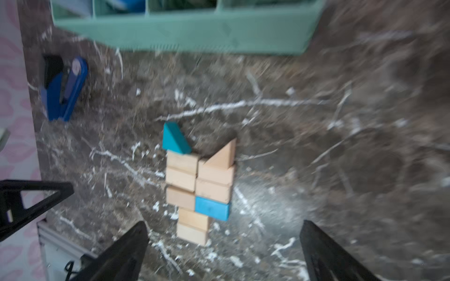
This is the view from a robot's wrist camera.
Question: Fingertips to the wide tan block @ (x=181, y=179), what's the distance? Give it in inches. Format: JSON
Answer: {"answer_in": 7.8}

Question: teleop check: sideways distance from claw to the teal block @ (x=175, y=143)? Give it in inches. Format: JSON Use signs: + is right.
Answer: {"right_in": -3.1}

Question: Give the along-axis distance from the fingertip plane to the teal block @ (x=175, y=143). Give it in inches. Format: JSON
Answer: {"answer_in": 6.3}

